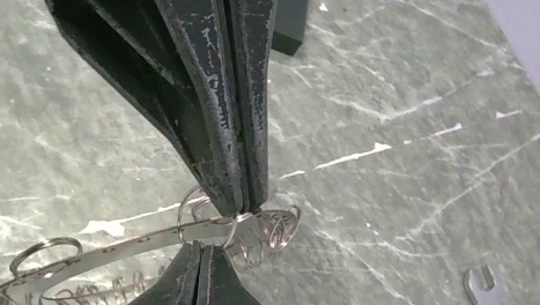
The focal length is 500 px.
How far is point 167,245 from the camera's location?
39.9 cm

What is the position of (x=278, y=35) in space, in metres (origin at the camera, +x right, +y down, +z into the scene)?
(0.007, -0.117, 0.518)

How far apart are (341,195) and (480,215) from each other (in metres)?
0.170

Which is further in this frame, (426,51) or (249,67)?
(426,51)

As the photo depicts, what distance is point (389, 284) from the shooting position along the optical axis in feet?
1.543

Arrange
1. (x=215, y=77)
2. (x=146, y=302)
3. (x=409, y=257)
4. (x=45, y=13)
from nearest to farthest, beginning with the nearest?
(x=146, y=302) → (x=215, y=77) → (x=45, y=13) → (x=409, y=257)

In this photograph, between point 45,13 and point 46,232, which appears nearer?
point 46,232

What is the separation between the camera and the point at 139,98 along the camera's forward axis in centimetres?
14.7

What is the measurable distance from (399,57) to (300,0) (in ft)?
0.468

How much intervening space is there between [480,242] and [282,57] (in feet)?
0.929

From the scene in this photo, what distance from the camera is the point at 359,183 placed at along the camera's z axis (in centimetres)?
50.7

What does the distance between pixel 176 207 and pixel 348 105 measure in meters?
0.227

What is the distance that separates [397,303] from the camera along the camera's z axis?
1.528 ft

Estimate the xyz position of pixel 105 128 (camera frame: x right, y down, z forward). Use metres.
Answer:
(-0.141, -0.020, 0.422)

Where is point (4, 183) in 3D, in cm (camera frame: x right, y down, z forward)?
(-20.5, 2.3, 36.9)

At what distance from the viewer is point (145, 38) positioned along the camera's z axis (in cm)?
12.9

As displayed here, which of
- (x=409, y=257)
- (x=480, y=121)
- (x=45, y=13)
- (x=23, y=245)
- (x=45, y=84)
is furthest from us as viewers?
(x=480, y=121)

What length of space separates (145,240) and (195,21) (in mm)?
309

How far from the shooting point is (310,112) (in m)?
0.520

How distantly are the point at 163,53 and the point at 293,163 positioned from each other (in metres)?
0.361

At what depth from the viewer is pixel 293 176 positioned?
47.9cm

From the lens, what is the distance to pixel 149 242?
0.394 m

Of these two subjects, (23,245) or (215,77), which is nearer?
(215,77)
